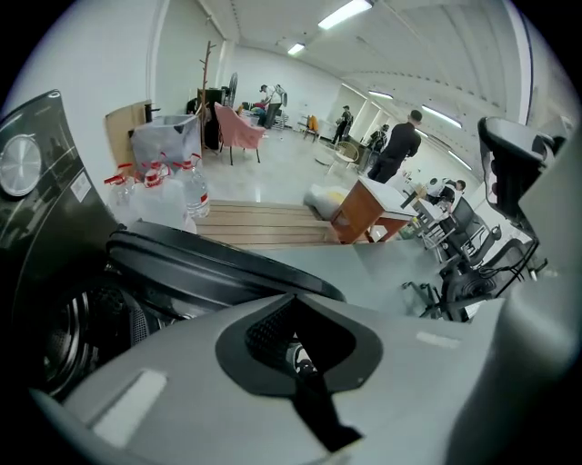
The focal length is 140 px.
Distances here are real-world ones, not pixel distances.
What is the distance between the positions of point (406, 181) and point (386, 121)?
3.30m

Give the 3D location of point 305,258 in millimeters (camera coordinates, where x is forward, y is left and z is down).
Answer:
(931, -83, 200)

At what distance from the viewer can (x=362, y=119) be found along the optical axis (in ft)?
15.40

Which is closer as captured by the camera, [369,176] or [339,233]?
[339,233]

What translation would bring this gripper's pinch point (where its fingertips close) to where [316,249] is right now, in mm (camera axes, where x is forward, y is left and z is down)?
(902, -164, 95)

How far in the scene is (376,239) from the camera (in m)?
1.37

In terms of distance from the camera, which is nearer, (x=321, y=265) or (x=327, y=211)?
(x=321, y=265)

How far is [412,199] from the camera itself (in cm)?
86.2

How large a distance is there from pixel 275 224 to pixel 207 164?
5.103 ft

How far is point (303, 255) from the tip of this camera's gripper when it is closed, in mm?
845

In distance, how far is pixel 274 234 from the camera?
1.10 metres

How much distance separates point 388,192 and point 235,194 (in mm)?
1598

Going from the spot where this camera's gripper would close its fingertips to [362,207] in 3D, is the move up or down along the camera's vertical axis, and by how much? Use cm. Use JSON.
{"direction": "up", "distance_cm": 23.4}

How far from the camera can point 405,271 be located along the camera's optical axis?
3.792ft

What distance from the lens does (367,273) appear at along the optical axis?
99.9cm

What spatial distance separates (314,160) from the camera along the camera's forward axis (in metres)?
3.04

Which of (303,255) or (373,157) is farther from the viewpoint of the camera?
(373,157)

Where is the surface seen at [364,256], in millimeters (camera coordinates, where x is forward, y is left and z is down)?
(1110, -622, 237)

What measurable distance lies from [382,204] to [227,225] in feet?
3.83

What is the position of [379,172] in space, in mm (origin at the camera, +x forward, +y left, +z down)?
(1784, -1308, -872)

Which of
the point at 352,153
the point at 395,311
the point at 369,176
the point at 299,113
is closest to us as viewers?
the point at 395,311

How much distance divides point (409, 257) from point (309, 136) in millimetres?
5295

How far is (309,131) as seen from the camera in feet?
14.38

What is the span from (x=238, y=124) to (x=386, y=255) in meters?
2.39

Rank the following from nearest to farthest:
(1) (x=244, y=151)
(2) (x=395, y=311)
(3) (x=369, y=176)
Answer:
(2) (x=395, y=311) < (3) (x=369, y=176) < (1) (x=244, y=151)

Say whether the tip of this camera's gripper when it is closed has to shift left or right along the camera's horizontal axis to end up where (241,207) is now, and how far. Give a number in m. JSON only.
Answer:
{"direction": "left", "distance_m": 0.513}

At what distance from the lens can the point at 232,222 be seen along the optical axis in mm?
1051
